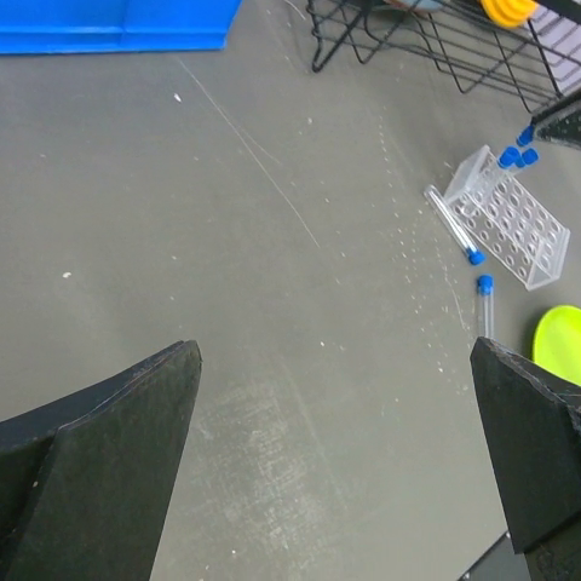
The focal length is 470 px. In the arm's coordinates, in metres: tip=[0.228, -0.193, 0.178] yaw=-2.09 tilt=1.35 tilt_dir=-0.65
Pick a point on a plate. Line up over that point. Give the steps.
Plate: at (573, 347)
Spot straight below the gripper: (197, 427)
Error right in the picture ≈ 0.371 m
Error up in the picture ≈ 0.108 m
Picture right, in the arm's axes = (cos(yaw), sin(yaw)) = (cos(-2.09), sin(-2.09)) = (-0.496, -0.868)
Picture up, in the arm's axes = (-sin(yaw), cos(yaw)) = (0.868, -0.496)
Move = error right × picture right + error up × picture up = 0.371 × (-0.496, -0.868) + 0.108 × (0.868, -0.496) = (-0.090, -0.376) m
Target = tip + move = (0.228, -0.193) + (-0.090, -0.376) = (0.138, -0.569) m
Length of the move = √((-0.090)² + (-0.376)²) = 0.387 m
Lined up already (within 0.02 m)? 0.387 ≥ 0.02, so no
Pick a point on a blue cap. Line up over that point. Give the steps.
Blue cap: at (484, 281)
Spot straight below the gripper: (197, 427)
Error right in the picture ≈ 0.248 m
Error up in the picture ≈ 0.152 m
Picture right, in the arm's axes = (cos(yaw), sin(yaw)) = (cos(-2.09), sin(-2.09)) = (-0.496, -0.868)
Picture up, in the arm's axes = (-sin(yaw), cos(yaw)) = (0.868, -0.496)
Move = error right × picture right + error up × picture up = 0.248 × (-0.496, -0.868) + 0.152 × (0.868, -0.496) = (0.009, -0.291) m
Target = tip + move = (0.228, -0.193) + (0.009, -0.291) = (0.237, -0.484) m
Length of the move = √(0.009² + (-0.291)²) = 0.291 m
Lined up already (within 0.02 m)? 0.291 ≥ 0.02, so no
